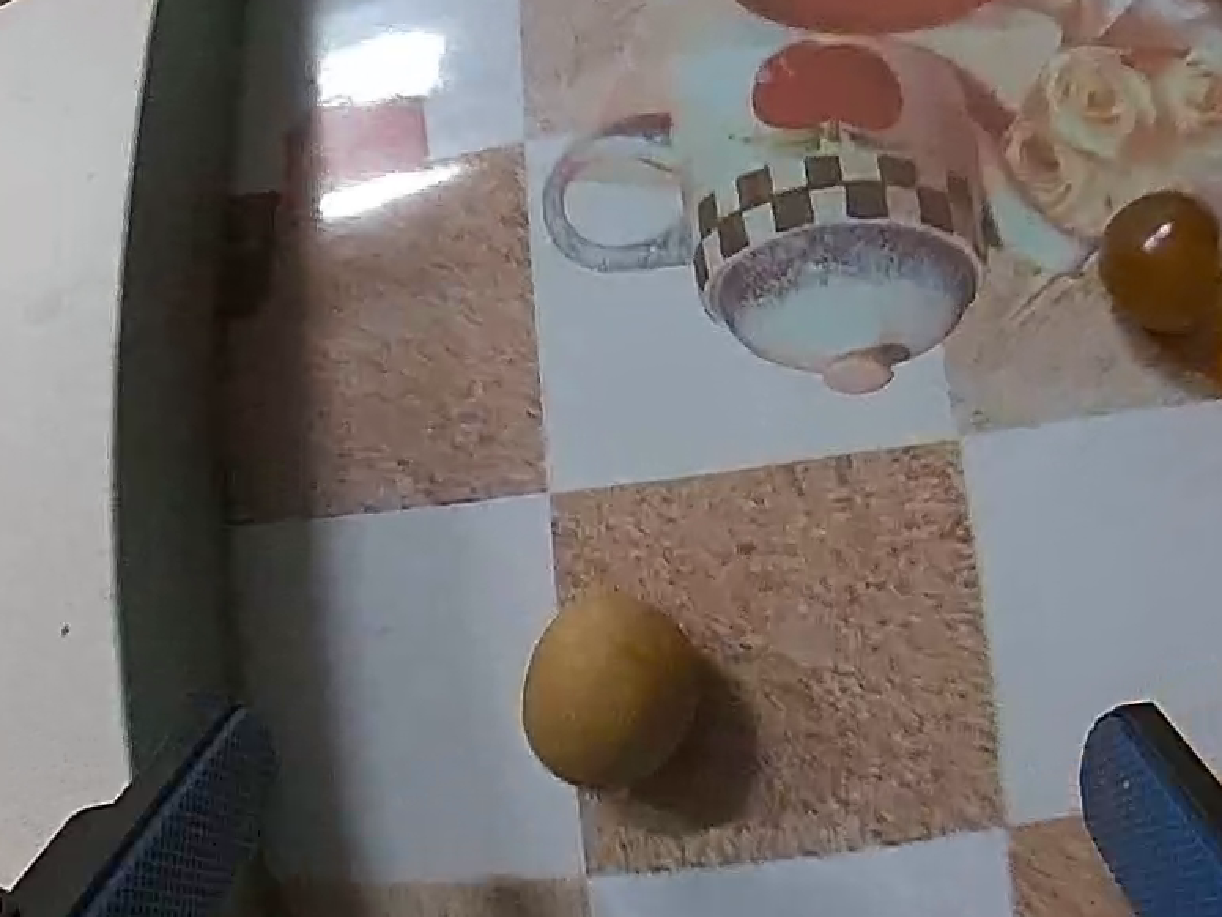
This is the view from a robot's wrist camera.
Please check if the small brown round fruit at pixel (x=614, y=668)'s width goes beyond 1 centimetre. (yes/no) Answer: yes
